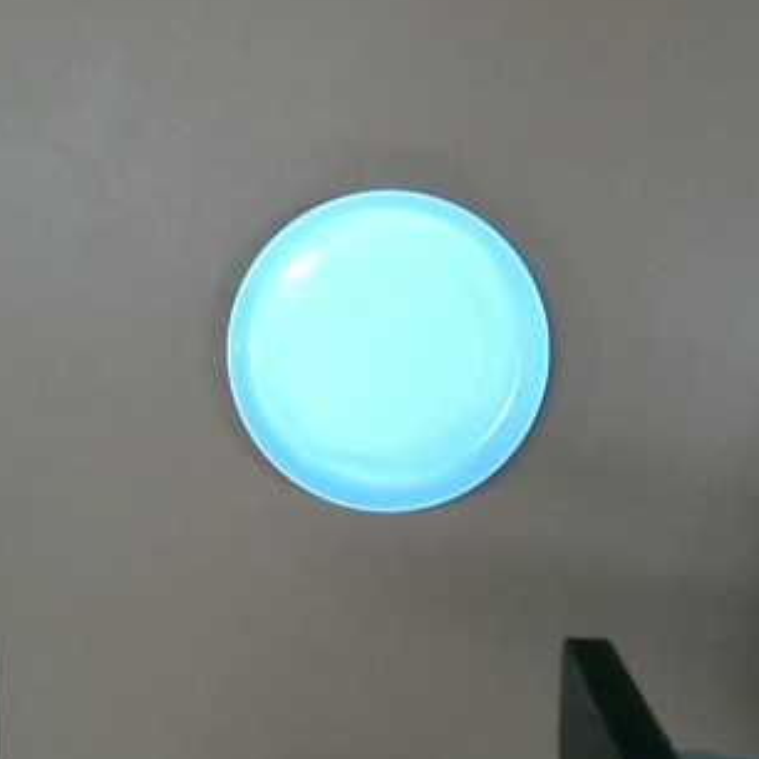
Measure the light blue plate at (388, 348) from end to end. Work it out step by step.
Real size ≈ 18.7 cm
Endpoints: (389, 192), (389, 512)
Size in the image = 512 - 192 = 320 px
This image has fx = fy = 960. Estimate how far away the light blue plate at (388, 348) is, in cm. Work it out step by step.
Distance from the camera = focal length · real size / size in the image = 960 · 18.7 / 320 = 56.1 cm
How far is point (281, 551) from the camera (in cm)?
57.8
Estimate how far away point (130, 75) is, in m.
0.576
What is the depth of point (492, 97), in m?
0.571
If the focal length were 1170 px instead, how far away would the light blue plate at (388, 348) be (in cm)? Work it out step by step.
Distance from the camera = focal length · real size / size in the image = 1170 · 18.7 / 320 = 68.4 cm
